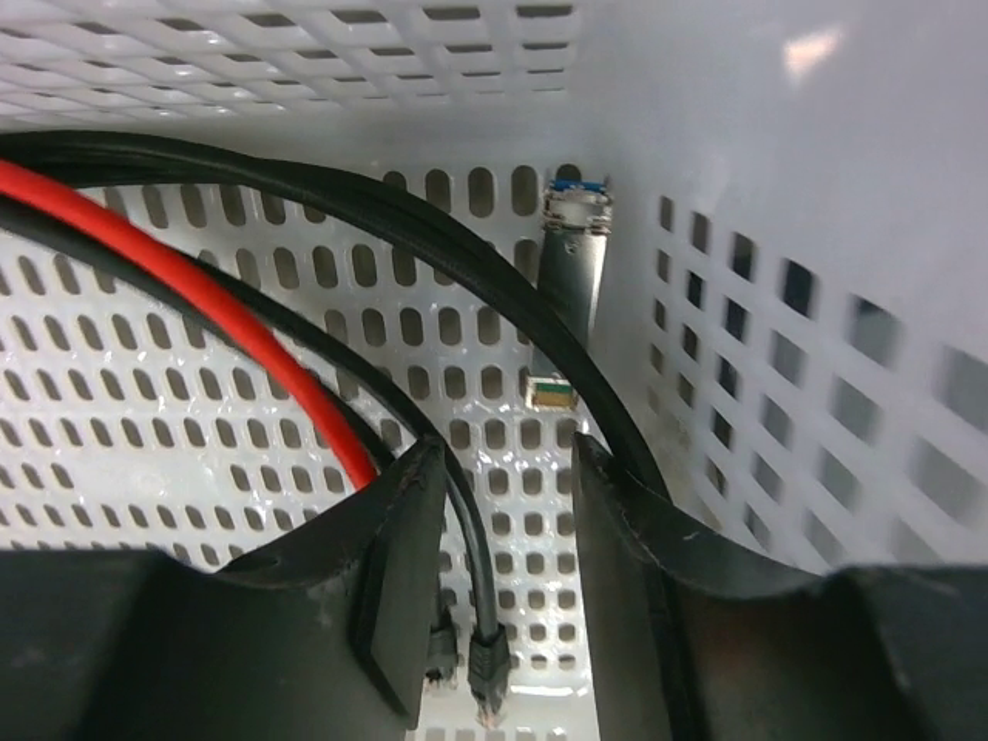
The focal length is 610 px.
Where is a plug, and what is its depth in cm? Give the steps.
Position in the image: (488, 667)
Opposite edges: (468, 676), (507, 676)
Apparent span = 507 - 468 = 39 px
Real span ~ 1.3 cm
Distance from the camera = focal length * real span / apparent span = 610 * 1.3 / 39 = 20.3 cm
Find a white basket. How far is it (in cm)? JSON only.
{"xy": [389, 84], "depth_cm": 11.4}
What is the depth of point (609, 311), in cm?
14.7
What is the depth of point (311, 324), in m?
0.15
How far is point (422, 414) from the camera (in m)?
0.16
